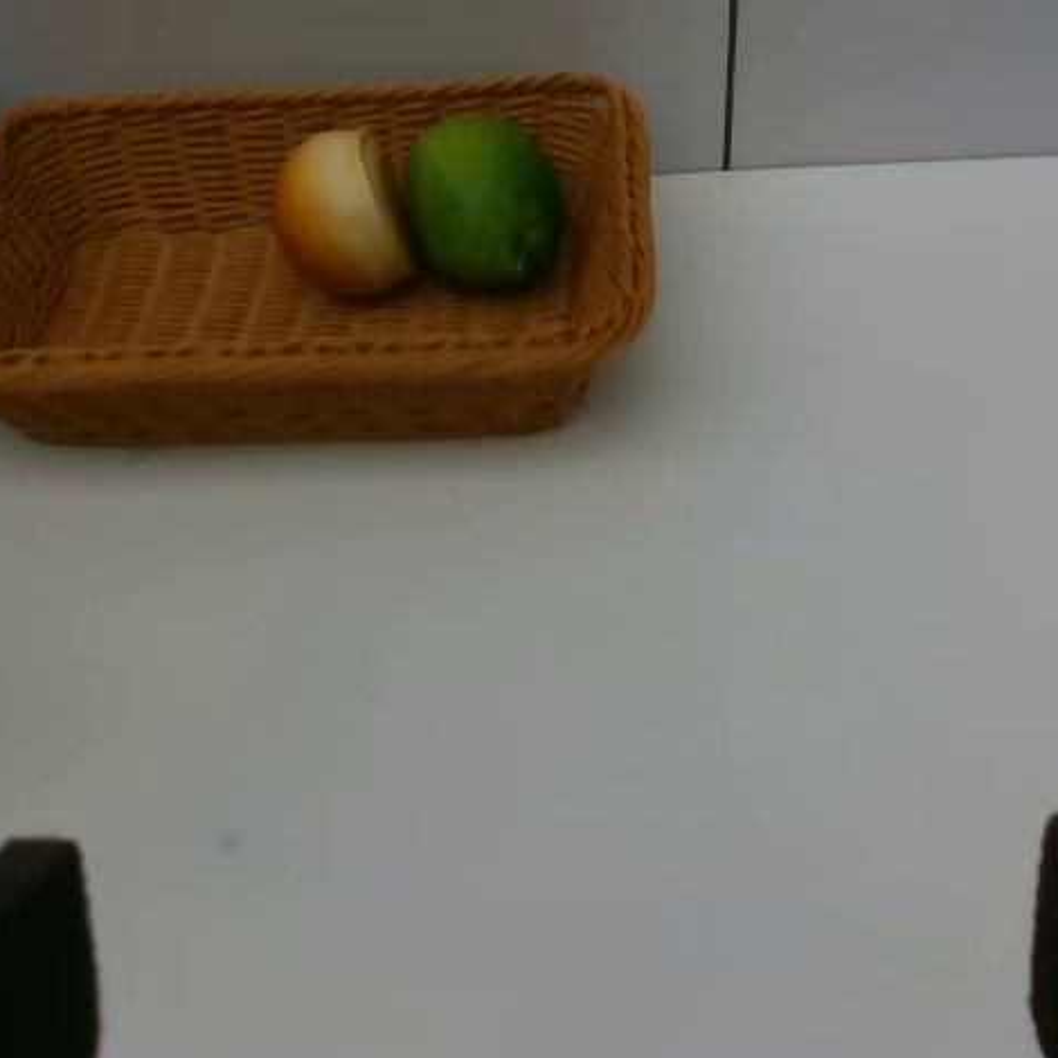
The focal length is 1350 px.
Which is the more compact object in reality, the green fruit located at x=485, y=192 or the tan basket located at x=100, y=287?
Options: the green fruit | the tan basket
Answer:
the green fruit
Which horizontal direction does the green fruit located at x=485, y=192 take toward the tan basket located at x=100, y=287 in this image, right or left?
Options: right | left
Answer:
left
